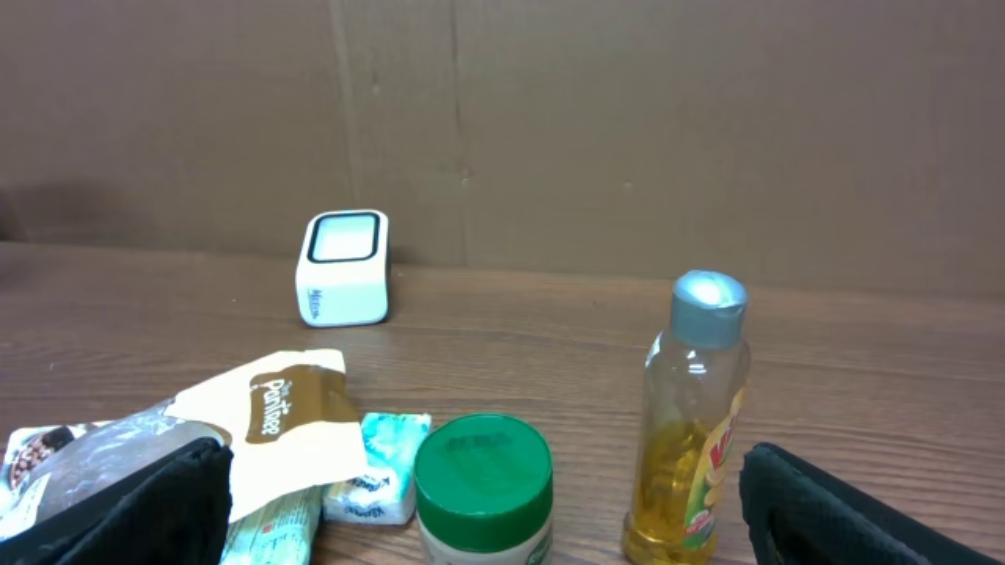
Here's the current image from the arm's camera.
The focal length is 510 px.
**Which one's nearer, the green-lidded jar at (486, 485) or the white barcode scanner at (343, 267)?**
green-lidded jar

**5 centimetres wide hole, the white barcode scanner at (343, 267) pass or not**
no

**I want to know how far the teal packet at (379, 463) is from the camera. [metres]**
0.318

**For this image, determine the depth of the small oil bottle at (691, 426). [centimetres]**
22.9

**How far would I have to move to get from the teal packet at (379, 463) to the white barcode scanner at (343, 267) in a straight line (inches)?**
9.6

